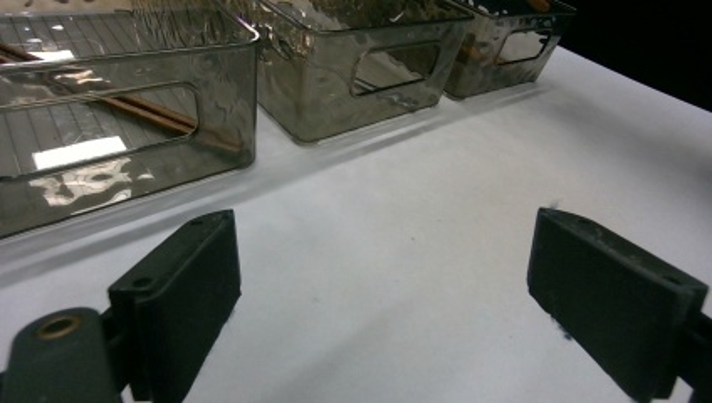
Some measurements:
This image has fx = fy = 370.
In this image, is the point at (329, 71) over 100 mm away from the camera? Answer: yep
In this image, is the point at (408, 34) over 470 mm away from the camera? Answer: nope
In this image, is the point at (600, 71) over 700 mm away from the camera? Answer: nope
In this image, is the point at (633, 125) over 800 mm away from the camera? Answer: nope
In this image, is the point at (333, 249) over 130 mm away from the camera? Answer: yep
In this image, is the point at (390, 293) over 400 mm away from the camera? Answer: nope
